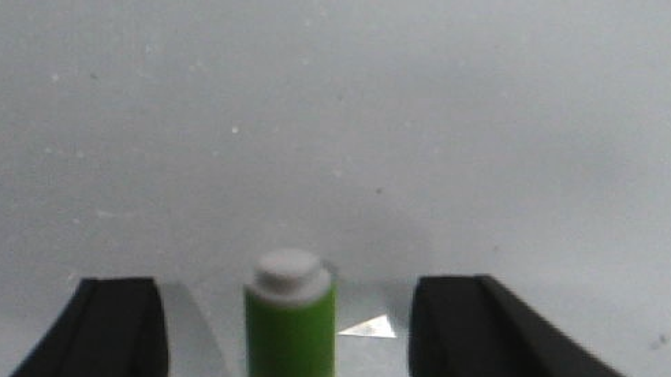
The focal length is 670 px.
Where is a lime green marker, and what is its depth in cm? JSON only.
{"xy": [290, 292], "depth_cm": 11.2}
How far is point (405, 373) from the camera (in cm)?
12.7
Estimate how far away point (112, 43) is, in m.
0.113
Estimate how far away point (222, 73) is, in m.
0.114
